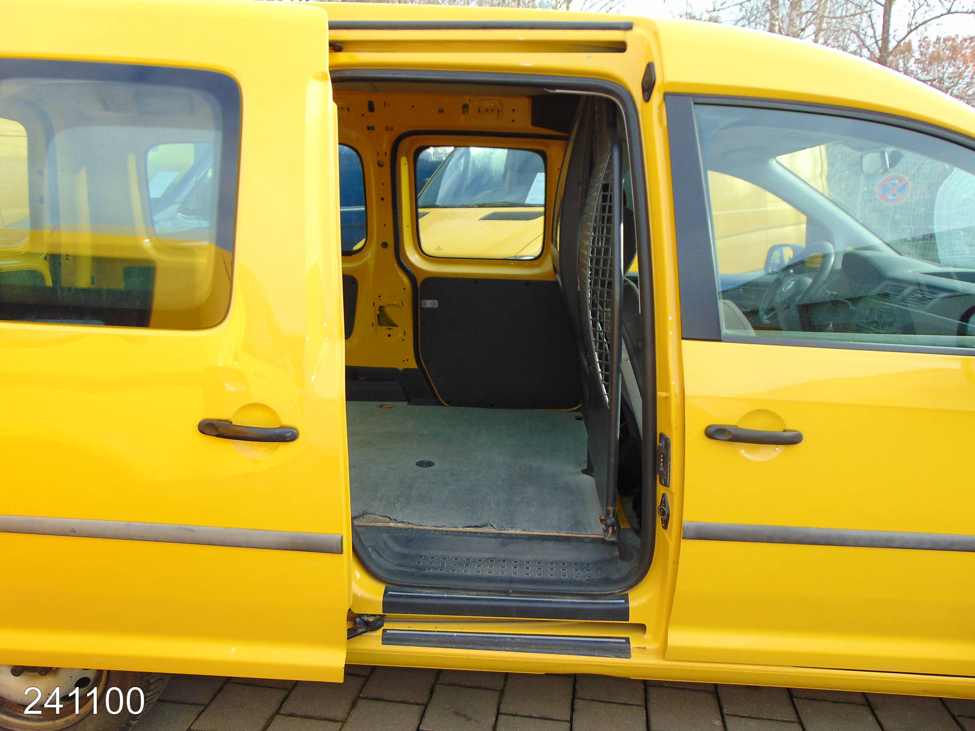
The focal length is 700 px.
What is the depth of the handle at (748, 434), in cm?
150.0
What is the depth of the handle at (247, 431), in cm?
144.0
